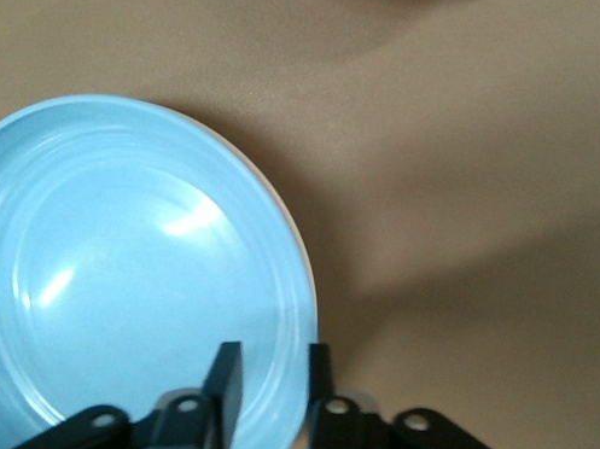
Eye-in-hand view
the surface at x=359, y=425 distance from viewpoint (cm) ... 11.4
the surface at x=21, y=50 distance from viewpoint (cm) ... 24.1
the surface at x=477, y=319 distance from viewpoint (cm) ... 22.6
